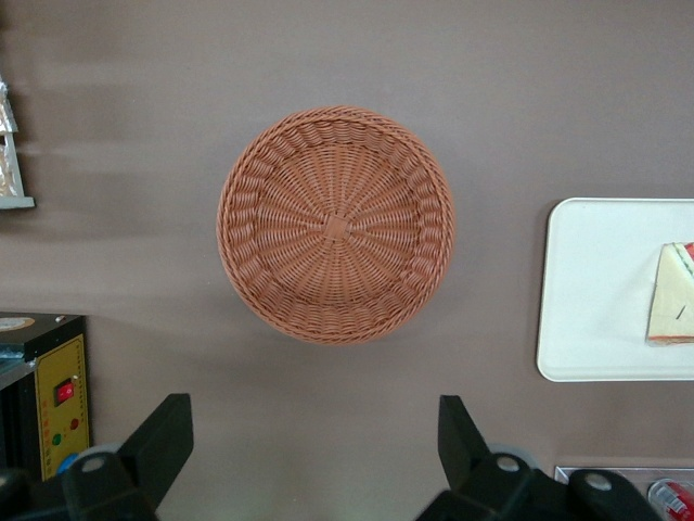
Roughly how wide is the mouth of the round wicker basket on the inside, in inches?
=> About 10.8 inches.
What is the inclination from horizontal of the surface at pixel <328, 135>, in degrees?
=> About 58°.
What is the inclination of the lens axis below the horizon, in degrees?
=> About 82°.
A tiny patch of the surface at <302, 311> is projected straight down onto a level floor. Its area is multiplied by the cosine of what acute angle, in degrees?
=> About 50°.
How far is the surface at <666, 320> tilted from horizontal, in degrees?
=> About 84°.
